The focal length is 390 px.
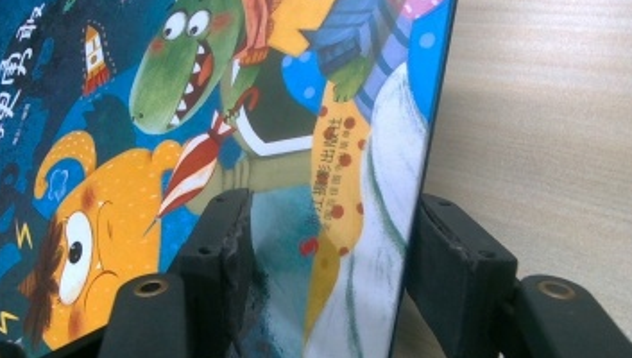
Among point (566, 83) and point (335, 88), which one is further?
point (566, 83)

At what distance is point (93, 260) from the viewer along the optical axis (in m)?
0.132

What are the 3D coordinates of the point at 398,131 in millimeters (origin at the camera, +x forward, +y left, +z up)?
(86, -18, 10)

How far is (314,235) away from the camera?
8.8cm

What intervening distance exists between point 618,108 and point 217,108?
0.143m

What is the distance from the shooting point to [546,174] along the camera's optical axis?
0.464 ft

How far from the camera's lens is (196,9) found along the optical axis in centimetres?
14.6

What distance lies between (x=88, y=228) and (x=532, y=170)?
165 millimetres

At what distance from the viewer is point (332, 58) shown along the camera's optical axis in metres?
0.099

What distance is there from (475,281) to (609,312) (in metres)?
0.073

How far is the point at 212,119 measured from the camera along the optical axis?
119mm

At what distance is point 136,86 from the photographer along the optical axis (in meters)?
0.153

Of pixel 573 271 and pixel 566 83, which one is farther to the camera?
pixel 566 83

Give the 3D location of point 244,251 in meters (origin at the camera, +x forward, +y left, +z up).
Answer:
(0.085, 0.016, -0.016)

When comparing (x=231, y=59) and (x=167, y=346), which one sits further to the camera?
(x=231, y=59)

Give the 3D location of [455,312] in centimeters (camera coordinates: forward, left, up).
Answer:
(7.4, -2.6, -2.5)

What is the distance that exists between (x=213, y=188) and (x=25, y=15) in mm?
214

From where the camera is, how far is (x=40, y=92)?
0.627 feet

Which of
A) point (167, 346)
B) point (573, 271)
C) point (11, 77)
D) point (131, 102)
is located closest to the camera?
point (167, 346)

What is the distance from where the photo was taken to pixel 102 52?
17.3 cm

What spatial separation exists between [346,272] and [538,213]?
86 millimetres

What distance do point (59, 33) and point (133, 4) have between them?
0.060 m

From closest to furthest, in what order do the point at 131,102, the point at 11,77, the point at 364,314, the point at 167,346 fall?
the point at 167,346
the point at 364,314
the point at 131,102
the point at 11,77
